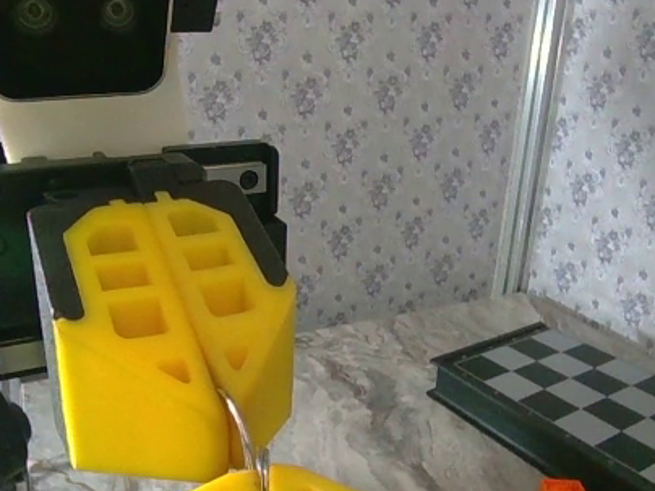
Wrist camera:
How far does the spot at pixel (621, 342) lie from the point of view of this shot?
33.8 inches.
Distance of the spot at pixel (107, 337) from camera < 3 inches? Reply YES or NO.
NO.
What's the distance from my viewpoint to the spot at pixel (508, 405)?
23.9 inches.
